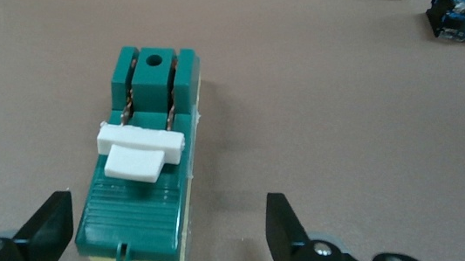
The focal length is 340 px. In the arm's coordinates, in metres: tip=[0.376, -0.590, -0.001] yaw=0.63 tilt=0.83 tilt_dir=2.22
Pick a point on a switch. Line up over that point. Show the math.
Switch: at (146, 199)
Where the gripper would land: (169, 212)
Gap right in the picture ≈ -0.008 m
Gap up in the picture ≈ -0.003 m
Picture right, in the arm's axes = (cos(yaw), sin(yaw)) = (cos(0.63), sin(0.63)) = (0.808, 0.589)
Picture up, in the arm's axes = (-sin(yaw), cos(yaw)) = (-0.589, 0.808)
Move = gap right × picture right + gap up × picture up = -0.008 × (0.808, 0.589) + (-0.003) × (-0.589, 0.808) = (-0.005, -0.007) m
Goal = tip + move = (0.376, -0.590) + (-0.005, -0.007) = (0.371, -0.597) m
Length of the move = √((-0.005)² + (-0.007)²) = 0.009 m
Already lined up (within 0.02 m)? 0.009 < 0.02, so yes
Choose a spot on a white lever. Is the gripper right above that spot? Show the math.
White lever: at (140, 149)
Where the gripper would land: (169, 212)
Gap right in the picture ≈ -0.010 m
Gap up in the picture ≈ 0.013 m
Picture right, in the arm's axes = (cos(yaw), sin(yaw)) = (cos(0.63), sin(0.63)) = (0.808, 0.589)
Picture up, in the arm's axes = (-sin(yaw), cos(yaw)) = (-0.589, 0.808)
Move = gap right × picture right + gap up × picture up = -0.010 × (0.808, 0.589) + 0.013 × (-0.589, 0.808) = (-0.016, 0.005) m
Goal = tip + move = (0.376, -0.590) + (-0.016, 0.005) = (0.360, -0.585) m
Length of the move = √((-0.016)² + 0.005²) = 0.017 m
Lined up (within 0.02 m)? 0.017 < 0.02, so yes
